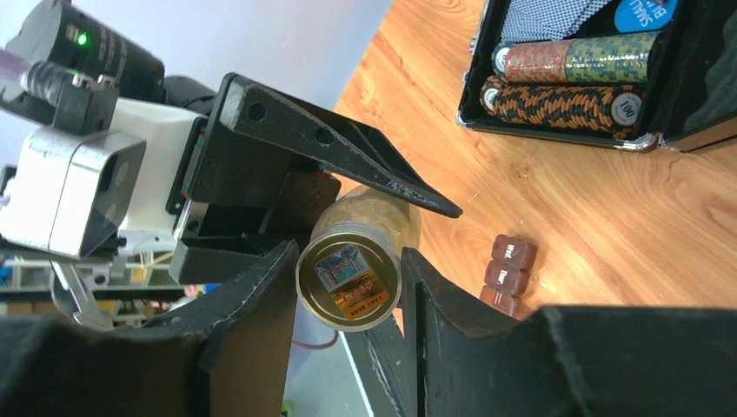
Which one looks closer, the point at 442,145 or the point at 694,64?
the point at 694,64

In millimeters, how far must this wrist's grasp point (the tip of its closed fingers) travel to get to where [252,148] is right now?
73

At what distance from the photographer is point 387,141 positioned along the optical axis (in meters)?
0.222

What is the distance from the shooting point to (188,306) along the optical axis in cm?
8.5

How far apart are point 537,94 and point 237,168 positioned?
1.038 feet

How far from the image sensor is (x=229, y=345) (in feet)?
0.246

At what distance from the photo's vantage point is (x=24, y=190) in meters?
0.119

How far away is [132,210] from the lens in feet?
0.543

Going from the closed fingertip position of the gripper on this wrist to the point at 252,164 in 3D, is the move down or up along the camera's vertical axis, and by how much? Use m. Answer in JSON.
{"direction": "up", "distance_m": 0.038}

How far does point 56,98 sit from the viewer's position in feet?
0.403

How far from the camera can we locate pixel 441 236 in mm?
497

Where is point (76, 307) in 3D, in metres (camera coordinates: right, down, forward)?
(-0.549, 0.194, 0.703)

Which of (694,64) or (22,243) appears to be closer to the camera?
(22,243)

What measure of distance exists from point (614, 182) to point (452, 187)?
0.189m

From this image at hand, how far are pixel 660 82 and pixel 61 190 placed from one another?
1.250ft

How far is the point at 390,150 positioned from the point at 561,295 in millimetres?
261

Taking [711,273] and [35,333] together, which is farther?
[711,273]

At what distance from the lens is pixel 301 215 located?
0.728ft

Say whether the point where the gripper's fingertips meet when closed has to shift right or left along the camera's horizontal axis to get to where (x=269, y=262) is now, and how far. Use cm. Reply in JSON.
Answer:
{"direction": "left", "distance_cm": 2.4}

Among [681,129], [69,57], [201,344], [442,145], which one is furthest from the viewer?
[442,145]

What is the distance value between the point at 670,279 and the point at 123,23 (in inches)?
30.45

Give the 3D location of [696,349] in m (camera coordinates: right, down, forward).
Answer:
(0.028, 0.012, 0.032)

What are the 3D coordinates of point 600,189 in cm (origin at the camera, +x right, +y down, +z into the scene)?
(22.3, -1.6, 34.9)

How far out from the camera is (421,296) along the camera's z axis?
9.3 centimetres

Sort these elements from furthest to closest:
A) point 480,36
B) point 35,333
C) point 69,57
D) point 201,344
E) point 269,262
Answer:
point 480,36
point 69,57
point 269,262
point 201,344
point 35,333

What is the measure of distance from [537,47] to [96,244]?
0.398 metres

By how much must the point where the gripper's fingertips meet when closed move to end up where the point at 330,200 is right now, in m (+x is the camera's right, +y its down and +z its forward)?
(-0.015, -0.022, 0.085)
